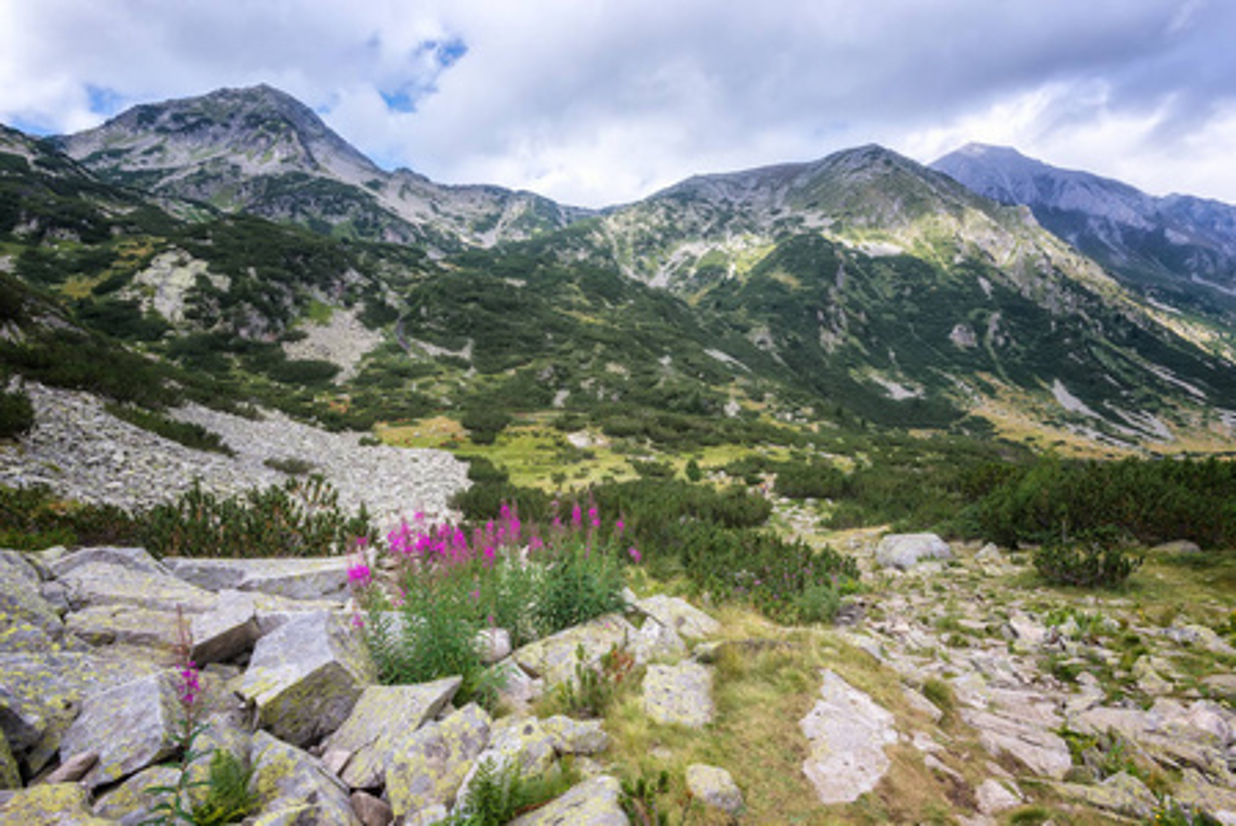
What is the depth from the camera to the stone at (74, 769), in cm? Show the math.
Edge pixels: (50, 784), (97, 753)
Physical size across the line of sight: about 32.3 cm
Size in the image = sqrt((97 - 50)^2 + (784 - 753)^2) = 56 px
Focal length: about 500 px
Distance from the camera = focal length * physical size / size in the image = 500 * 32.3 / 56 = 288.4 cm
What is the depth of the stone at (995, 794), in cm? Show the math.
Edge pixels: (974, 797), (1021, 797)
Physical size across the line of sight: about 33.8 cm
Size in the image = 1021 - 974 = 47 px
Distance from the camera = focal length * physical size / size in the image = 500 * 33.8 / 47 = 359.6 cm
